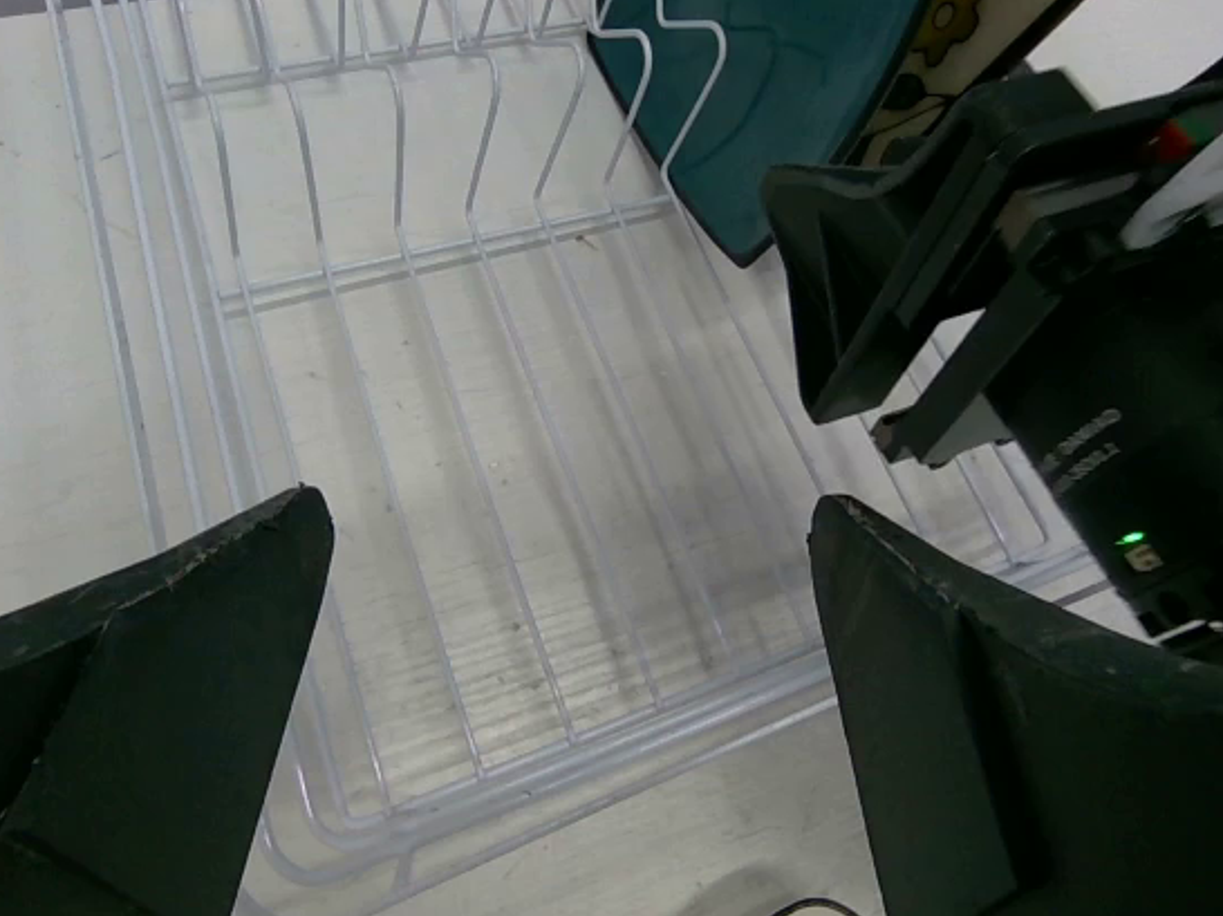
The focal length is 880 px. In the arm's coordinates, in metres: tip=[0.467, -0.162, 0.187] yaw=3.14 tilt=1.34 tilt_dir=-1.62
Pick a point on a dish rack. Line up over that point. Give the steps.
Dish rack: pixel (406, 283)
Spot straight below the gripper: (492, 676)
Offset right in the picture ≈ -0.043 m
Offset up in the picture ≈ 0.152 m
Picture right, in the arm's axes = (cos(yaw), sin(yaw)) = (cos(3.14), sin(3.14)) = (-1.000, 0.002)
Picture up, in the arm's axes = (-sin(yaw), cos(yaw)) = (-0.002, -1.000)
Move = offset right × picture right + offset up × picture up = -0.043 × (-1.000, 0.002) + 0.152 × (-0.002, -1.000) = (0.043, -0.152) m
New position = tip + move = (0.467, -0.162) + (0.043, -0.152) = (0.510, -0.314) m
Length of the move = √(0.043² + (-0.152)²) = 0.158 m
Lined up before the move (within 0.02 m)? 0.158 ≥ 0.02, so no
